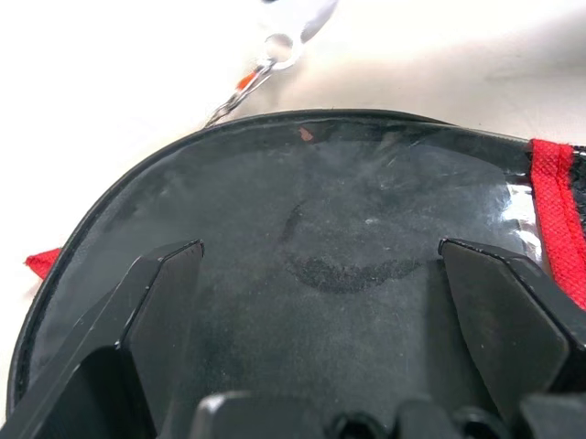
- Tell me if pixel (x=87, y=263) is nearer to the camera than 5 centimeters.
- No.
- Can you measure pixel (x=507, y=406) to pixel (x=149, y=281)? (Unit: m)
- 0.075 meters.
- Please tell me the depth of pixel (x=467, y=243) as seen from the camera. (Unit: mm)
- 92 millimeters.
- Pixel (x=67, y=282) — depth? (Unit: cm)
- 11.5 centimeters.
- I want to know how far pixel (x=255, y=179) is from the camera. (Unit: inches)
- 5.1 inches.
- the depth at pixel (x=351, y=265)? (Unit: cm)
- 10.8 centimeters.
